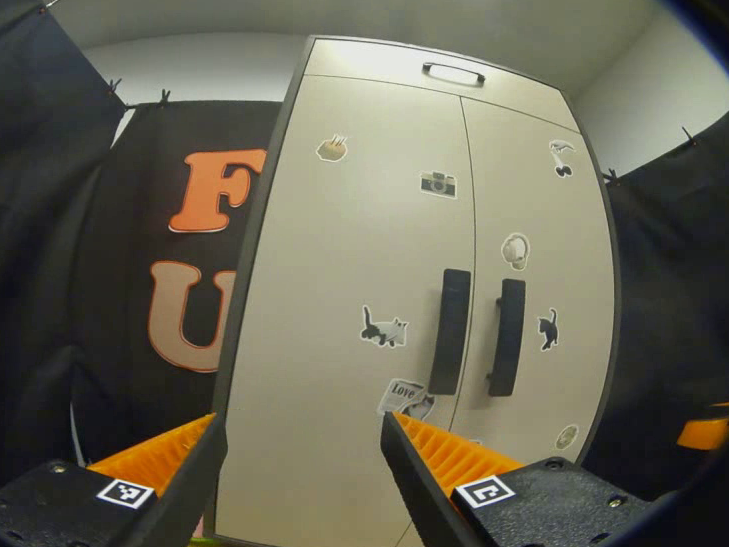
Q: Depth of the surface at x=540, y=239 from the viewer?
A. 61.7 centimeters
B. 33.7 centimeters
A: B.
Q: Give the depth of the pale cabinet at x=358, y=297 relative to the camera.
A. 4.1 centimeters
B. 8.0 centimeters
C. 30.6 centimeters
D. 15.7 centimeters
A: C.
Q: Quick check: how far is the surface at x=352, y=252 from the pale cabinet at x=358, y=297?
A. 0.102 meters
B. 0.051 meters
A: B.
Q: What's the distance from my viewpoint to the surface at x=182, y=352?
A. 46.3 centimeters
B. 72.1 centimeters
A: B.
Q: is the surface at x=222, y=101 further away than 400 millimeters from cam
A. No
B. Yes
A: B.
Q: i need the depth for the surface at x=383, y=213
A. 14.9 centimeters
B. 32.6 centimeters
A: B.
